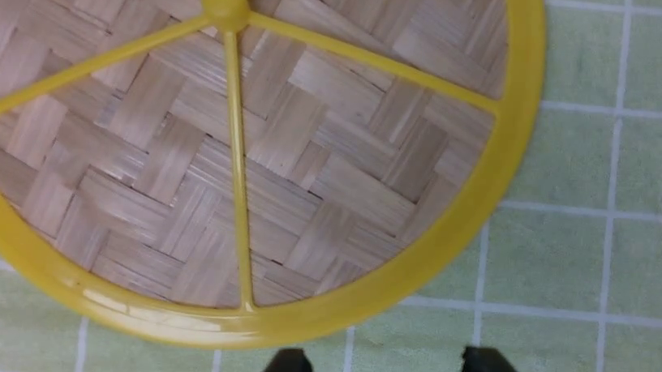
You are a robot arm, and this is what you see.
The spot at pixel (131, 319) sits 25 cm from the camera.
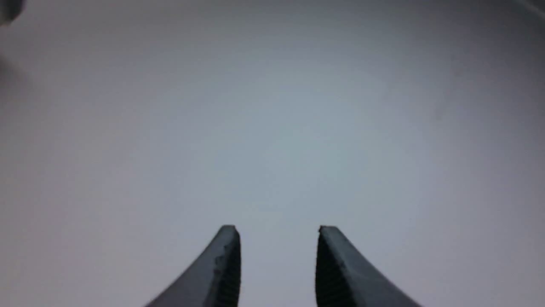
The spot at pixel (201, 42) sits 48 cm from the camera.
